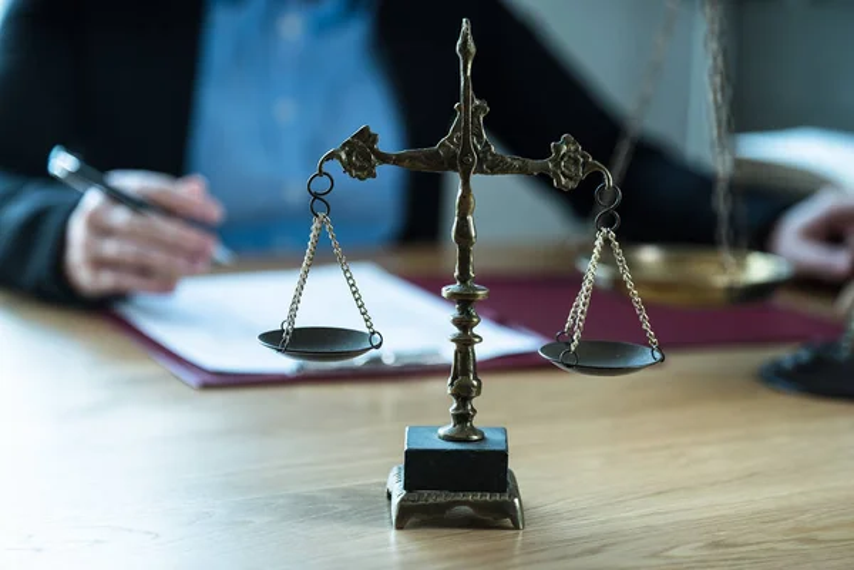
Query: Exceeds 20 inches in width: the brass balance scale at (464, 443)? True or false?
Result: False.
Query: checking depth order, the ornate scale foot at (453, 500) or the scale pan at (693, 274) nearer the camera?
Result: the ornate scale foot
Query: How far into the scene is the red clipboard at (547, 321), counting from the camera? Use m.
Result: It's roughly 1.169 metres from the lens.
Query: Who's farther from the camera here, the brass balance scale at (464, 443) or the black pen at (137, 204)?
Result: Looks like the black pen.
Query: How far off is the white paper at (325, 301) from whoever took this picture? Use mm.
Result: 1190 millimetres, roughly.
